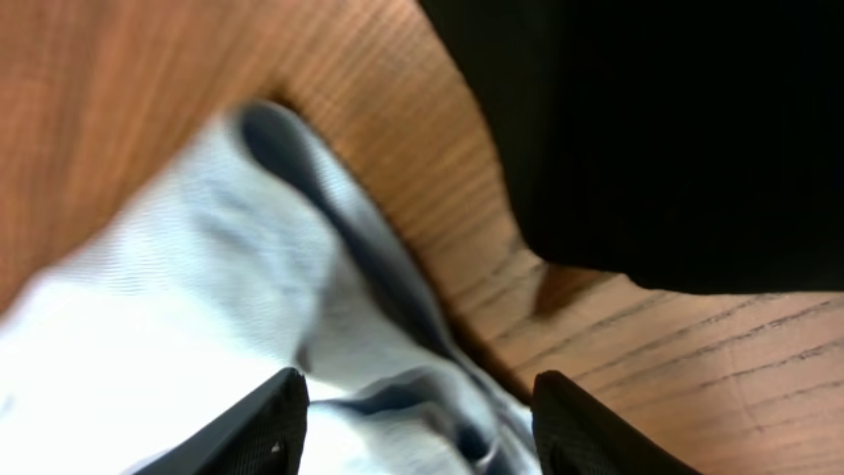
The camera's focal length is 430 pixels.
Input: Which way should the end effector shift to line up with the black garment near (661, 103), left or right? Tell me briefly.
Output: That's right.
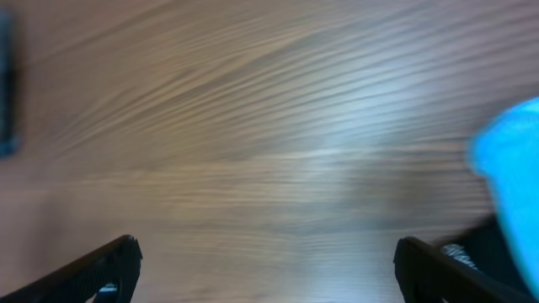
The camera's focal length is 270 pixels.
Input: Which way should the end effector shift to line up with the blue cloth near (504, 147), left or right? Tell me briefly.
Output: That's right.
